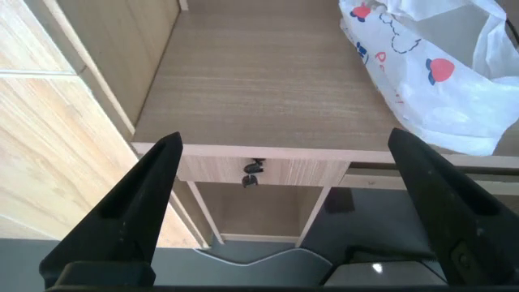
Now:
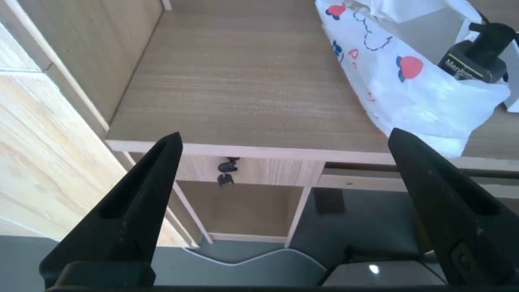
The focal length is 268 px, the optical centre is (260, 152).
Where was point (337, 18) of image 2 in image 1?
[363, 20]
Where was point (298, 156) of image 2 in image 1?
[325, 156]
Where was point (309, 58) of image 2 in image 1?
[330, 58]
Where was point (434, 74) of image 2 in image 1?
[466, 75]
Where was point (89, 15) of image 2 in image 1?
[117, 16]
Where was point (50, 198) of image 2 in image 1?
[67, 200]
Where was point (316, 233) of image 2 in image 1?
[327, 232]
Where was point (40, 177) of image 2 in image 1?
[60, 180]
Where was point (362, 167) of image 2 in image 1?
[385, 167]
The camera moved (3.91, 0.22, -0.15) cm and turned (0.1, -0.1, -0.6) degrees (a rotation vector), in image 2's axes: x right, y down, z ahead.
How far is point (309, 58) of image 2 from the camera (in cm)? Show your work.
Same point in image 1: (330, 58)
Lens distortion: small
Without the rotation = (330, 58) rotated by (-0.1, 0.1, 0.6) degrees = (331, 59)
Shift in x = 331 - 309 = 22 px
Pixels from centre = 331 - 260 = 71 px
Depth = (focal length × move right - pixels from centre × move ahead) / shift = (268 × 3.91 - 71 × (-0.15)) / 22 = (1047.88 - (-10.65)) / 22 = 1058.53 / 22 = 48.1 cm
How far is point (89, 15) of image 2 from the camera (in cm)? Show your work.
Same point in image 1: (117, 16)
Lens distortion: small
Without the rotation = (117, 16) rotated by (-0.1, 0.1, 0.6) degrees = (119, 15)
Shift in x = 119 - 89 = 30 px
Pixels from centre = 119 - 260 = -141 px
Depth = (focal length × move right - pixels from centre × move ahead) / shift = (268 × 3.91 - (-141) × (-0.15)) / 30 = (1047.88 - 21.15) / 30 = 1026.73 / 30 = 34.2 cm
